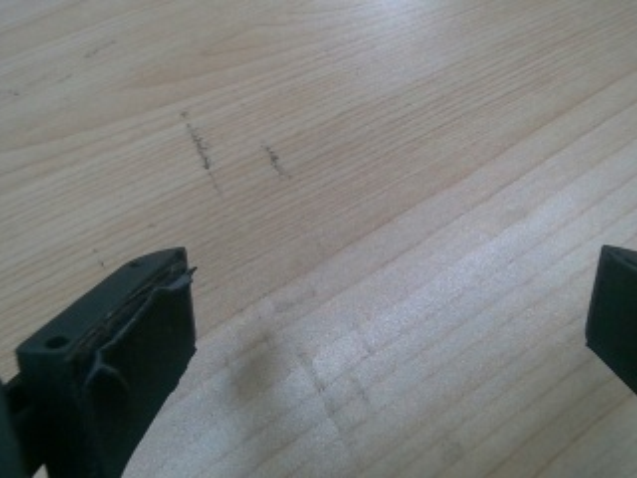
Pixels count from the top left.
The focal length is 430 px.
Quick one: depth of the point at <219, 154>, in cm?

15.2 cm

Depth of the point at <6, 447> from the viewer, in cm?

4.9 cm

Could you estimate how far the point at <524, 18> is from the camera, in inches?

6.4 in

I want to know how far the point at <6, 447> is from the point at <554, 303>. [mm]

119 mm

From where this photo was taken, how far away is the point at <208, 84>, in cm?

16.8 cm

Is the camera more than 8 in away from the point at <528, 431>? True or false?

False

